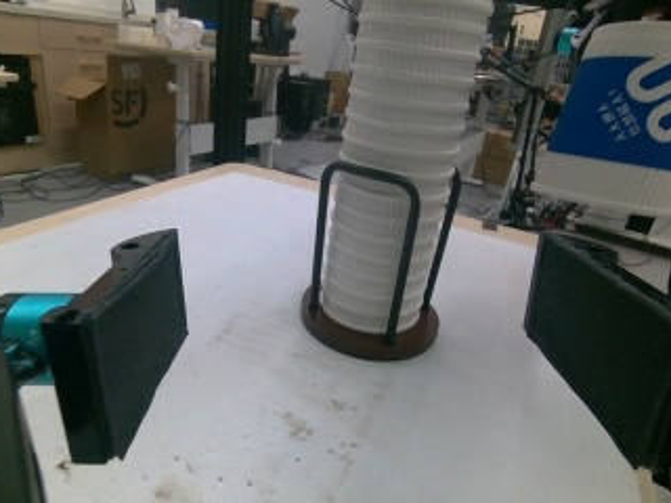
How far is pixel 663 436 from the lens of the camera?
64 mm

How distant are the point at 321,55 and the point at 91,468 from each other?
4832 mm

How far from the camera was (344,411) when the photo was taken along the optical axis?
26.9 centimetres

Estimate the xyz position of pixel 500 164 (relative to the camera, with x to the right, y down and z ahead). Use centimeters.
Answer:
(116.7, -62.0, 329.3)

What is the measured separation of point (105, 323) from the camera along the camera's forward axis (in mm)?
65

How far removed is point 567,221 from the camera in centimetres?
275.0

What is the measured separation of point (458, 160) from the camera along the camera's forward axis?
119.00 inches

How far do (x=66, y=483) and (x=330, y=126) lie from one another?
4491 millimetres

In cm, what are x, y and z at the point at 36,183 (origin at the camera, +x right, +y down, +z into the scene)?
(-154.5, -35.2, 226.8)

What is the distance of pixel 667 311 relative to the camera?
0.064 m

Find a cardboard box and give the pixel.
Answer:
(120,114)

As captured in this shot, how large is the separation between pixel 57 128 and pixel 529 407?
2899 mm

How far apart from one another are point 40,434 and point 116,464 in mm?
45

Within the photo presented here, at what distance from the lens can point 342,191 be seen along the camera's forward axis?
0.304m

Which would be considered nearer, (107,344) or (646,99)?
(107,344)

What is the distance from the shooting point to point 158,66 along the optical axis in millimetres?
2400

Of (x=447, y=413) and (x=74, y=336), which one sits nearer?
(x=74, y=336)

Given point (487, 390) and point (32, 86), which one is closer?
point (487, 390)

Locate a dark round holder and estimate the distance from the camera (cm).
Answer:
(372,332), 32.3 cm
